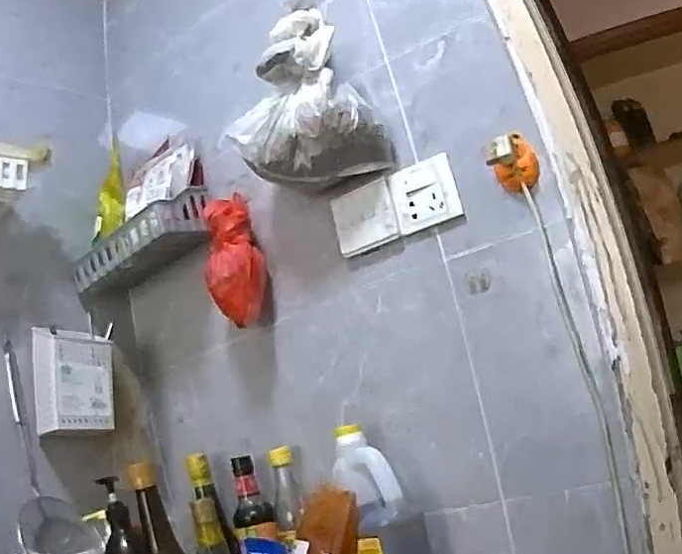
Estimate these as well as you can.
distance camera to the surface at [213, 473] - 91.6 centimetres
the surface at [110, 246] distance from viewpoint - 93.2 centimetres
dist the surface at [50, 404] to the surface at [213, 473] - 28.4 centimetres
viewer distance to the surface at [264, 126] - 79.5 centimetres
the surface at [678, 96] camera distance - 182.9 centimetres
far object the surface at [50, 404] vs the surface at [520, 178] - The surface at [50, 404]
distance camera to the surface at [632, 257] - 65.9 centimetres
